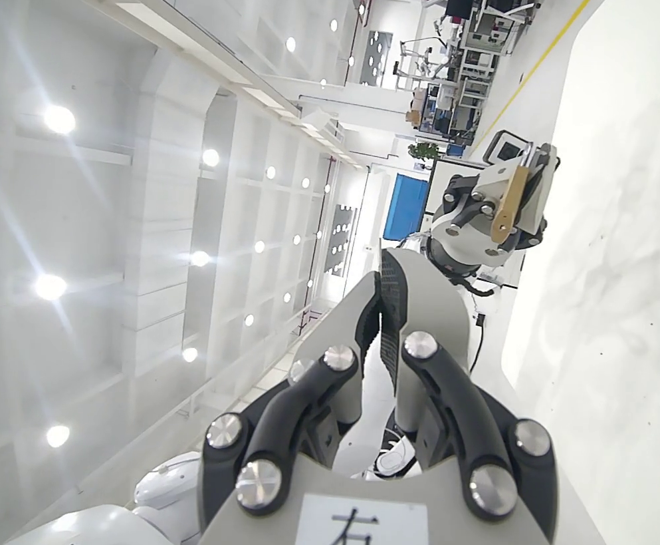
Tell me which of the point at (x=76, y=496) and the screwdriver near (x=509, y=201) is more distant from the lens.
The point at (x=76, y=496) is farther.
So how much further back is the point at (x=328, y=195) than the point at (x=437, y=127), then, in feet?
Roughly 4.7 ft.
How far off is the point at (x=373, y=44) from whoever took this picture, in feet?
About 21.1 ft.
